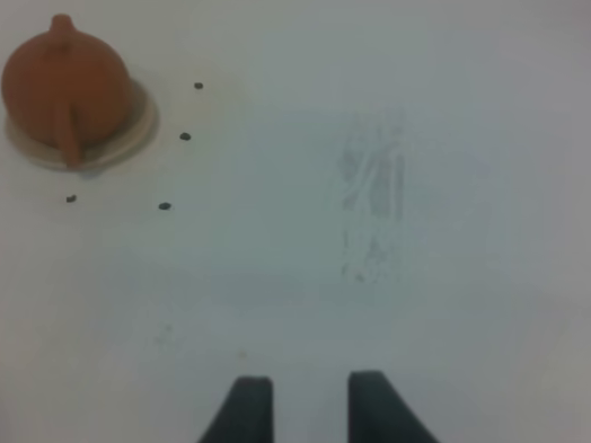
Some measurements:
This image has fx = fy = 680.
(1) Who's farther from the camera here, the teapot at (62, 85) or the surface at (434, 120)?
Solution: That would be the surface at (434, 120).
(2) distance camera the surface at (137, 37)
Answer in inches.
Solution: The surface at (137, 37) sits about 23.6 in away.
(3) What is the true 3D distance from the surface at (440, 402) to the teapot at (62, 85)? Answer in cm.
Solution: About 31.3 cm.
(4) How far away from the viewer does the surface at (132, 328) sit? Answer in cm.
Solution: Looks like 40.7 cm.
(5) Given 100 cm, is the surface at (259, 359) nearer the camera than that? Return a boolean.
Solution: true
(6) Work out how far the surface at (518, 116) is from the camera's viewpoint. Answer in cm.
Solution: It's roughly 54.0 cm from the lens.
